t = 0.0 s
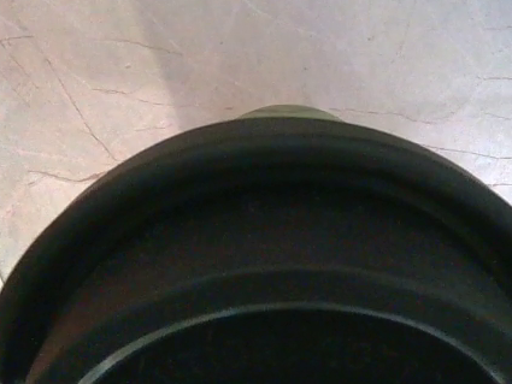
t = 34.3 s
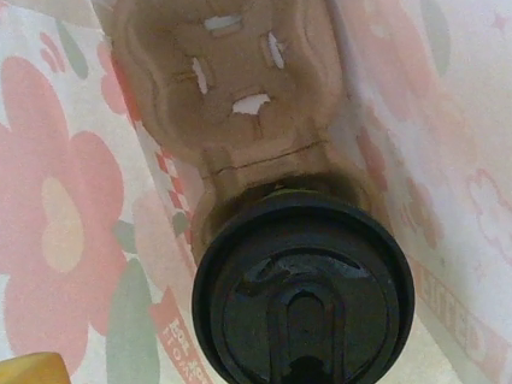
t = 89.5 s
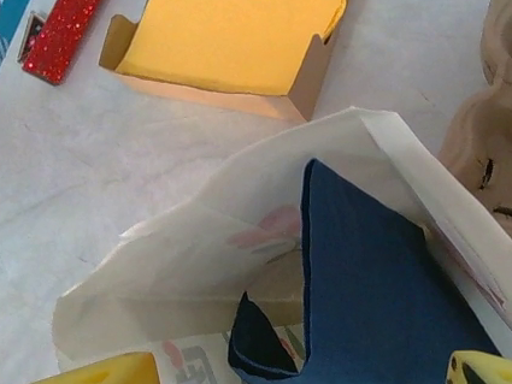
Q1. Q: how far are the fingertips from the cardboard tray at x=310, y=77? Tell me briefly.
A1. roughly 342 mm

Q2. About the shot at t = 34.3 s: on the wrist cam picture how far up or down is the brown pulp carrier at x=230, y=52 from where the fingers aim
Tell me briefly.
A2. Just 27 mm up.

